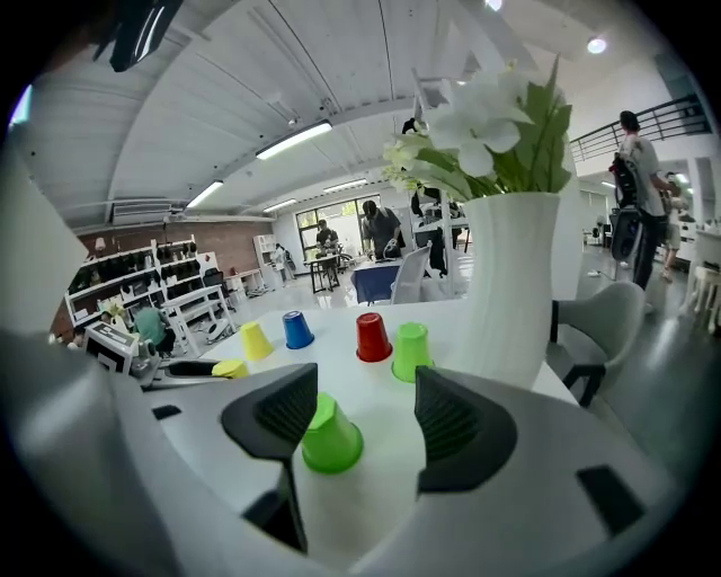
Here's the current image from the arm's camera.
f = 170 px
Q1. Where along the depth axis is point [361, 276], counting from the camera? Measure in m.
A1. 1.939

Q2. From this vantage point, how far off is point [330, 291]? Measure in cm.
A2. 376.4

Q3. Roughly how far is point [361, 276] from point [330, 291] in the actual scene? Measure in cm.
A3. 198.9

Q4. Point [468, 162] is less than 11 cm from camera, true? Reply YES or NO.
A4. YES

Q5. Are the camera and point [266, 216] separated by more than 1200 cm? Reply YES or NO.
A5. NO

